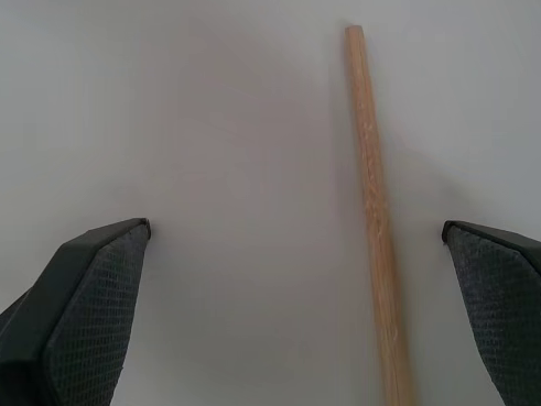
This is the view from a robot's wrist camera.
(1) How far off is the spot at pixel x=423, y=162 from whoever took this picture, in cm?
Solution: The camera is 10 cm from the spot at pixel x=423, y=162.
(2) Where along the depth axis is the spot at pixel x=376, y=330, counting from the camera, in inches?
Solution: The camera is 4 in from the spot at pixel x=376, y=330.
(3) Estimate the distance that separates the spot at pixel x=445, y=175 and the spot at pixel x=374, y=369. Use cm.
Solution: Estimated: 5 cm.
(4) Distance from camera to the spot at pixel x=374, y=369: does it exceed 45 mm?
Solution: yep
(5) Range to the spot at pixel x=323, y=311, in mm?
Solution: Roughly 98 mm from the viewpoint.
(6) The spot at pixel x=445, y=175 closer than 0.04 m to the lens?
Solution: nope
